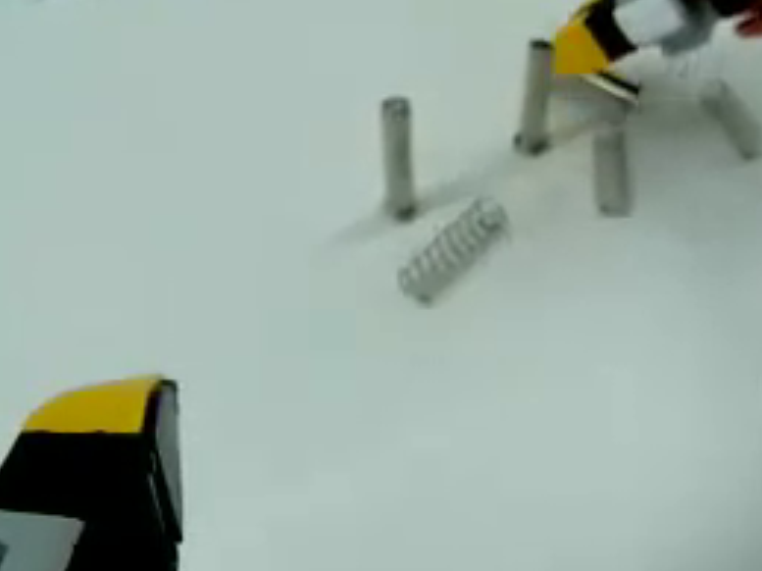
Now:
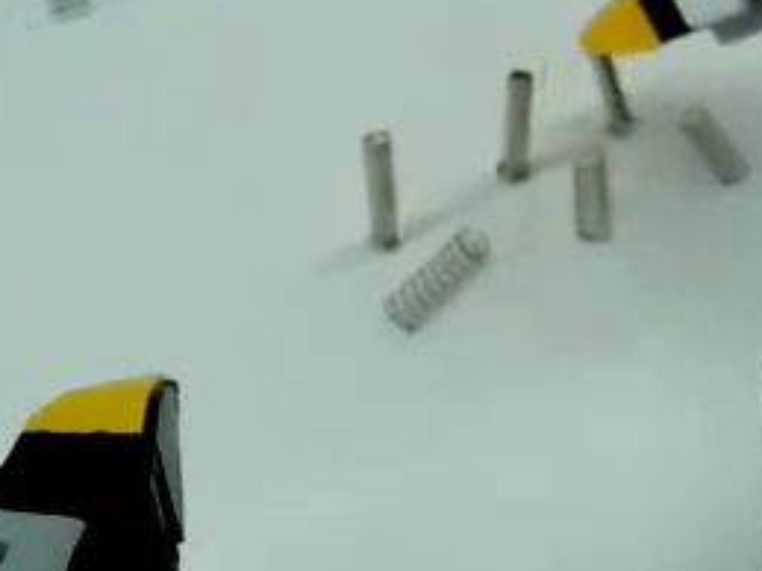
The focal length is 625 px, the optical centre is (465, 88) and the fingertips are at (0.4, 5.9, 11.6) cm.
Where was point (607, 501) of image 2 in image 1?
[621, 484]
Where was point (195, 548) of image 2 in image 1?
[193, 547]
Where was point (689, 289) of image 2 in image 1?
[707, 267]
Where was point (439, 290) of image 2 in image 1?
[455, 262]
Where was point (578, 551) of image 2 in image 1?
[591, 535]
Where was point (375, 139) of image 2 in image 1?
[392, 105]
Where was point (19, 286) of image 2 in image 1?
[22, 264]
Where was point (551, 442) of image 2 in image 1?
[567, 421]
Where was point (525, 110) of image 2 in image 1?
[544, 80]
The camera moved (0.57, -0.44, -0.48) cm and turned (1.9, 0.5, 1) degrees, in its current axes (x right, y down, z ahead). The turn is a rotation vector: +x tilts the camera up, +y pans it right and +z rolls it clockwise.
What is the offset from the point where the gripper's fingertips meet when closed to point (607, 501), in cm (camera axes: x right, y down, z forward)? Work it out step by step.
Same point in image 1: (621, 484)
Lens distortion: too large to triangulate
Depth by eye ≈ 17.4 cm
Right of the camera ≈ 4.8 cm
Down from the camera ≈ 14.0 cm
Offset = (right, down, depth) - fingertips = (4.8, 14.0, 17.4) - (0.4, 5.9, 11.6) = (4.4, 8.1, 5.8) cm
If I closed now, would that point be between the fingertips? no
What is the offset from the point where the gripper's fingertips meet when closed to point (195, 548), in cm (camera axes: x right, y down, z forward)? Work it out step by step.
Same point in image 1: (193, 547)
Lens distortion: too large to triangulate
Depth by eye ≈ 15.2 cm
Right of the camera ≈ -9.0 cm
Down from the camera ≈ 15.4 cm
Offset = (right, down, depth) - fingertips = (-9.0, 15.4, 15.2) - (0.4, 5.9, 11.6) = (-9.4, 9.5, 3.6) cm
If I closed now, would that point be between the fingertips? no
